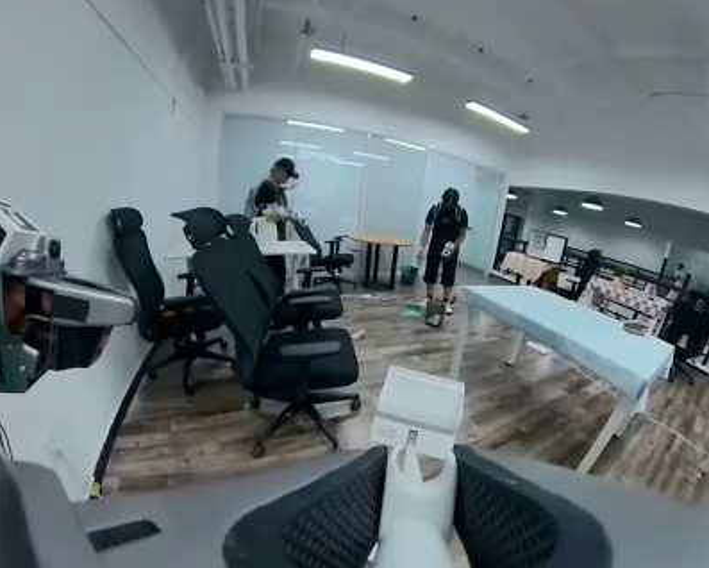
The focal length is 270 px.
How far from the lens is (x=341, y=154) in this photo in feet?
13.031

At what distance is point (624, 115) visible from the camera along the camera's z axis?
248.2 cm

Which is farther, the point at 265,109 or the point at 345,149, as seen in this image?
the point at 345,149

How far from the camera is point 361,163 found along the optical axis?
13.403ft

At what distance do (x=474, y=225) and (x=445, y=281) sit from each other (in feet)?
8.475

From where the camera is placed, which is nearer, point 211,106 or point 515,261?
point 211,106

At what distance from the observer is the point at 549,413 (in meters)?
1.403

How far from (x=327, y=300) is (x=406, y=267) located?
9.390 ft

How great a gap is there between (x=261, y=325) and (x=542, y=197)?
20.319 feet

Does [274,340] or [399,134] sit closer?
[274,340]

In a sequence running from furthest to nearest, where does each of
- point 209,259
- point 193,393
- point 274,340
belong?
point 193,393 > point 274,340 > point 209,259

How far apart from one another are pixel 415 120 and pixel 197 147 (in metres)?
3.190

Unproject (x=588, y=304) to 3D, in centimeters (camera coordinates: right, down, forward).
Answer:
(298.8, 19.8, 264.3)

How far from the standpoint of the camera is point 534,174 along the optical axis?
4204 mm

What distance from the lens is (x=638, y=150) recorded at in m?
2.397

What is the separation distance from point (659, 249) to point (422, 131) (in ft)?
16.618

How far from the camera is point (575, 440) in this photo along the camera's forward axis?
1.138 m

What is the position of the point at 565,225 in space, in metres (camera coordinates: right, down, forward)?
(4.850, -1.537, 5.098)

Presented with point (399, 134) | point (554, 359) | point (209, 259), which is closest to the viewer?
point (209, 259)

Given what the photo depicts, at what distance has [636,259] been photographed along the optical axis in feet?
11.761

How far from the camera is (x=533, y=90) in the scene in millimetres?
3288

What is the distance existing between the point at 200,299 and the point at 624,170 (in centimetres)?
527.5

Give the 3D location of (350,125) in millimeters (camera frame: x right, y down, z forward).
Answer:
(-135, -2360, 3871)
